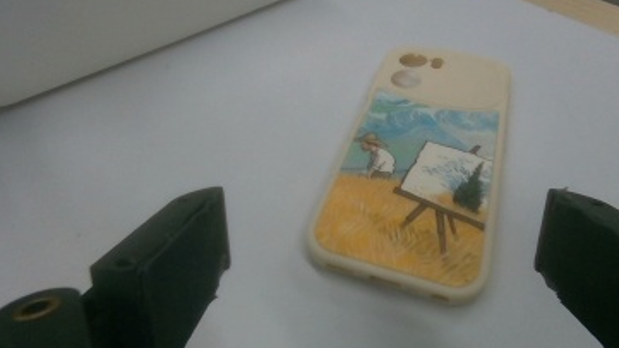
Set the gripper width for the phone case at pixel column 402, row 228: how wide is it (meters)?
0.078m.

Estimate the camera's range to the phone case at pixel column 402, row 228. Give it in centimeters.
16.3cm.

